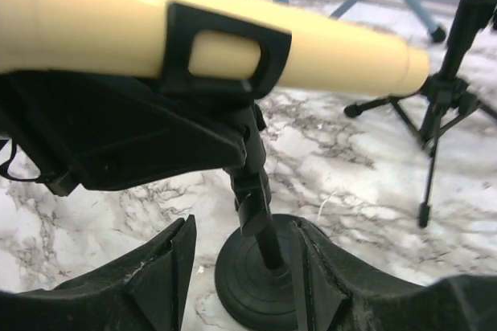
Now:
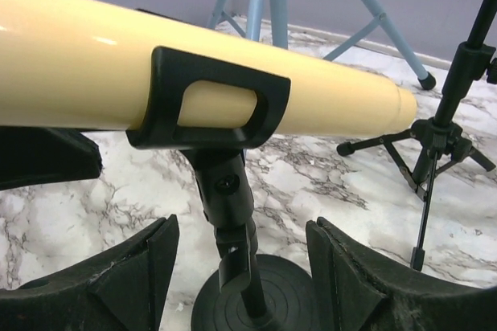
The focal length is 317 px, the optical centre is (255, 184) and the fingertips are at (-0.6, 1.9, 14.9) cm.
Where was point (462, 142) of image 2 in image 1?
[467, 96]
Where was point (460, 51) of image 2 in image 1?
[463, 1]
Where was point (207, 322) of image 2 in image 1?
[229, 277]
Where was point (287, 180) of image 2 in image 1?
[296, 146]
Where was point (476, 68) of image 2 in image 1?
[480, 18]
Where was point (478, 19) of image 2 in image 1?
out of view
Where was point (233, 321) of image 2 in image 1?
[253, 274]
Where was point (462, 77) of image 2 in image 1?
[466, 28]
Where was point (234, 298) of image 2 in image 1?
[253, 253]
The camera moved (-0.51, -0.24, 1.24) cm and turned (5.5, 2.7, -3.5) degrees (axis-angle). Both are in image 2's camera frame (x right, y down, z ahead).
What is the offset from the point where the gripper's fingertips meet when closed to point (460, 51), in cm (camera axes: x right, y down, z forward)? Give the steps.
Match in image 1: (463, 1)
Lens distortion: small
Without the rotation = (463, 1) rotated by (-5.5, -2.7, 3.5) degrees = (442, 55)
Parallax in x = 442 - 460 = -18 px
Pixels from centre = 442 - 255 = 187 px
Depth = (focal length × move right - pixels from centre × move ahead) / parallax = (317 × (-0.51) - 187 × 1.24) / (-18) = (-161.67 - 231.88) / (-18) = -393.55 / (-18) = 21.9 cm
Right of the camera ≈ 14.4 cm
Down from the camera ≈ -9.4 cm
From the fingertips = (right, down, depth) - fingertips = (14.4, -9.4, 21.9) - (-0.6, 1.9, 14.9) = (15.0, -11.3, 7.0) cm
Is that point where the fingertips would close? no
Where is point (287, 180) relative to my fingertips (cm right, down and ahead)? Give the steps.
Match in image 1: (296, 146)
Lens distortion: small
Without the rotation = (296, 146) rotated by (-5.5, -2.7, 3.5) degrees = (282, 179)
Parallax in x = 282 - 287 = -5 px, too small to triangulate
Estimated depth ≈ 37.3 cm
Right of the camera = (x - centre x) × depth / focal length = (287 - 255) × 37.3 / 317 = 3.8 cm
Down from the camera = (y - centre y) × depth / focal length = (180 - 184) × 37.3 / 317 = -0.5 cm
From the fingertips = (right, down, depth) - fingertips = (3.8, -0.5, 37.3) - (-0.6, 1.9, 14.9) = (4.4, -2.4, 22.4) cm
Is that point where the fingertips would close? no
